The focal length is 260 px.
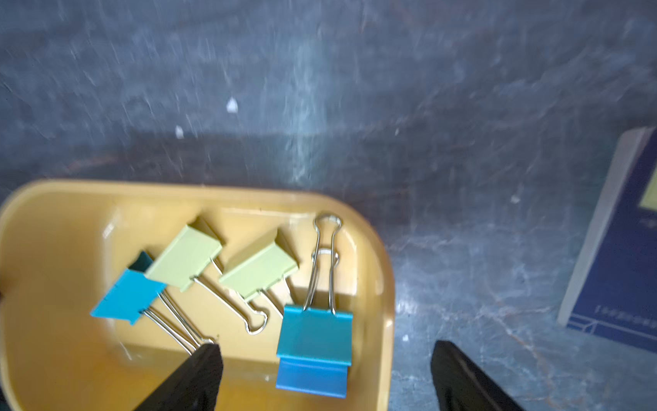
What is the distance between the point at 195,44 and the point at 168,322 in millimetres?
215

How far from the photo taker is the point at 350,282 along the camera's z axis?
20.1 centimetres

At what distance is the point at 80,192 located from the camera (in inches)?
5.93

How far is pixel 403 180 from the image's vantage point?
0.644ft

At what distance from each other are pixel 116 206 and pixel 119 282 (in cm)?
6.3

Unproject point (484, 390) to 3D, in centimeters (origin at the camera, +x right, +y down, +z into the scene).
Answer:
(4.3, 4.8, 7.2)

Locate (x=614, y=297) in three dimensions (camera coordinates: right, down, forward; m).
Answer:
(0.193, 0.058, 0.178)

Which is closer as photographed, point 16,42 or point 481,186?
point 481,186

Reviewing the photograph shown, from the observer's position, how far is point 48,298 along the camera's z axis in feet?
0.608

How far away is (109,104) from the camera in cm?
21.4

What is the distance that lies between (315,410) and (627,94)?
0.973ft

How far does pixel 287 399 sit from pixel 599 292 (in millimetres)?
233

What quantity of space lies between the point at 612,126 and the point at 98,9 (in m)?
0.393

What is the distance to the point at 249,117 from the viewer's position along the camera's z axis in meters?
0.204

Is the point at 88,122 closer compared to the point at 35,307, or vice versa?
the point at 35,307

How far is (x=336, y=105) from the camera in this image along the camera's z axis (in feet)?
0.646

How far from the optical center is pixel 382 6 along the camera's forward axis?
0.189 meters

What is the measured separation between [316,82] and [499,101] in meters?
0.131

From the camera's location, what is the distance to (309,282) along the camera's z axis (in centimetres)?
20.4

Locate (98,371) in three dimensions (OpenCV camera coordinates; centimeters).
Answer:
(-18.7, 12.6, 20.3)

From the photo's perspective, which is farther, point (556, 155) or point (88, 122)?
point (88, 122)
